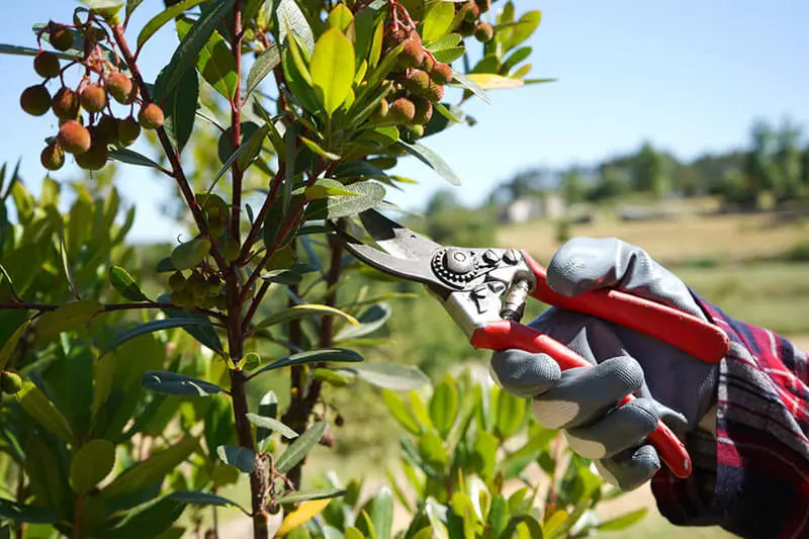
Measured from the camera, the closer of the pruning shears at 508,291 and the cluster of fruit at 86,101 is the cluster of fruit.
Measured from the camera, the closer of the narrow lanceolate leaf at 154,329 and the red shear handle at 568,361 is the narrow lanceolate leaf.
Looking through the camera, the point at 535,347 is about 513 mm away.
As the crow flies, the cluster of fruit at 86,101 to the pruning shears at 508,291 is 246 mm.
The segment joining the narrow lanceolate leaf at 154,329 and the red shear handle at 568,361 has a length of 213 mm.
